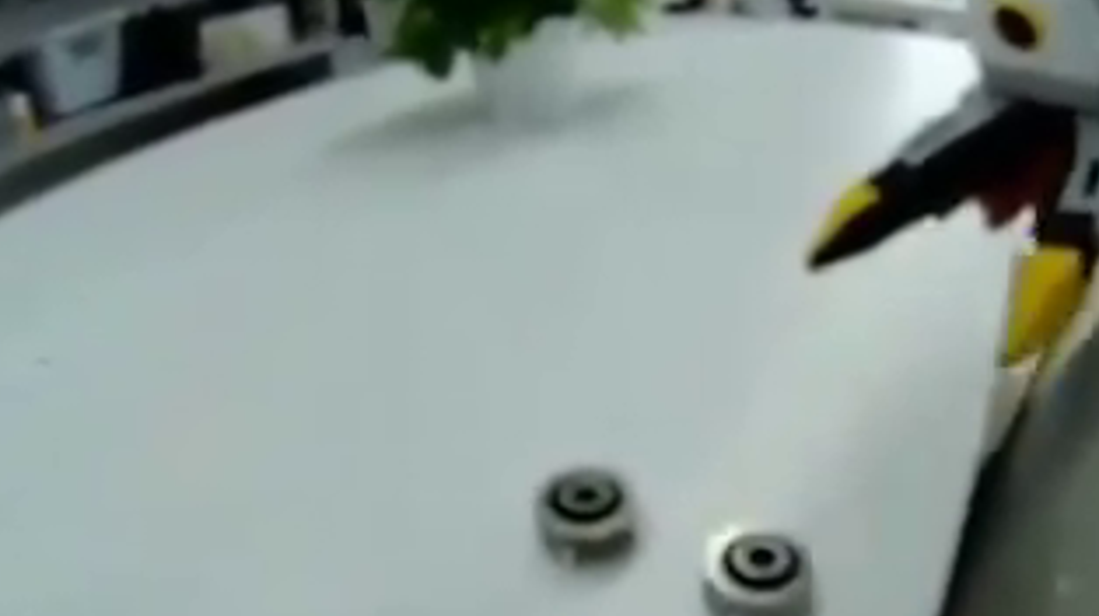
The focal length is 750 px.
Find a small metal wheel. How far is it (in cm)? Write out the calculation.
Location: (754, 568)
Edges: (705, 579), (810, 579)
Size in pixels = 810 − 705 = 105 px
True size ≈ 3.9 cm
Depth = focal length × true size ÷ size in pixels = 750 × 3.9 ÷ 105 = 27.9 cm
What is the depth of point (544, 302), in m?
0.485
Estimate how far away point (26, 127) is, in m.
1.522
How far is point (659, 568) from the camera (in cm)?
29.2
